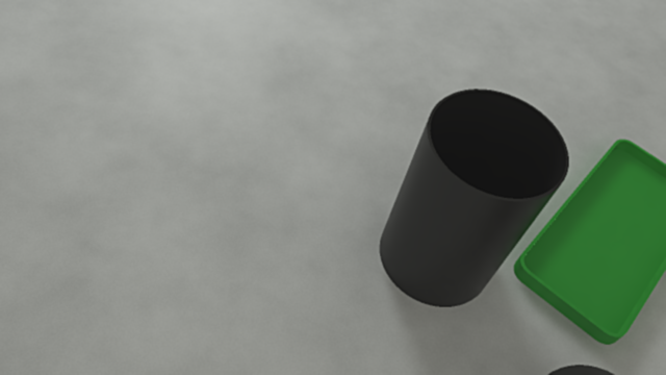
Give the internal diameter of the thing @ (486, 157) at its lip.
6.8 cm
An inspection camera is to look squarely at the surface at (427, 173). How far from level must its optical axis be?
0°
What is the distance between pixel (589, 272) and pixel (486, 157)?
10.8 cm
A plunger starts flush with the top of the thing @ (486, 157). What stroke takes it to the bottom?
10.6 cm
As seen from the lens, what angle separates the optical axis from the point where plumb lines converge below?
38°
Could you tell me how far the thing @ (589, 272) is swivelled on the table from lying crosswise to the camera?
48°
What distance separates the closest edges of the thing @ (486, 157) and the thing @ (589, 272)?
1.5 cm
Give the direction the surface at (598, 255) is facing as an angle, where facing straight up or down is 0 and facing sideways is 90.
0°
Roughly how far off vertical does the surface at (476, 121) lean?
0°
